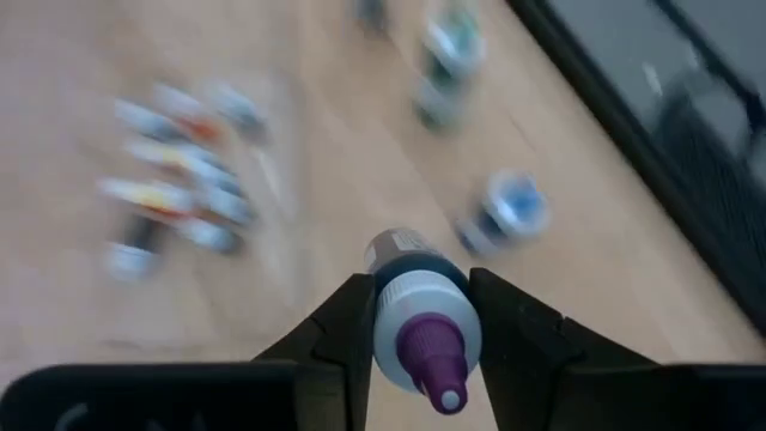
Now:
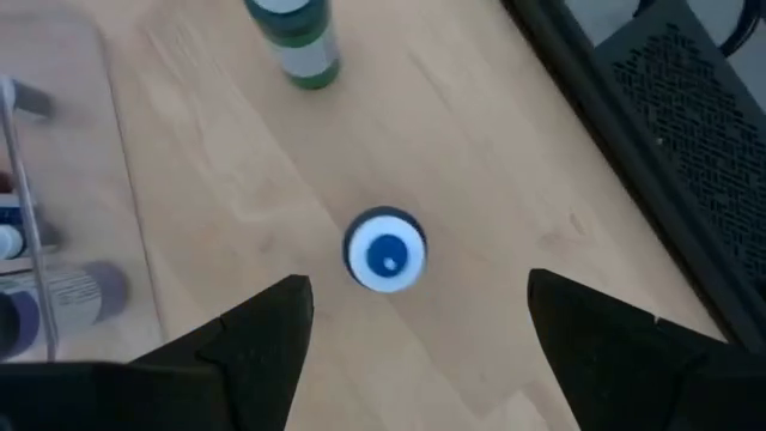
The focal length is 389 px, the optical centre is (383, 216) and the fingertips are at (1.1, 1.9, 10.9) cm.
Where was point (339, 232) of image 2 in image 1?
[450, 226]
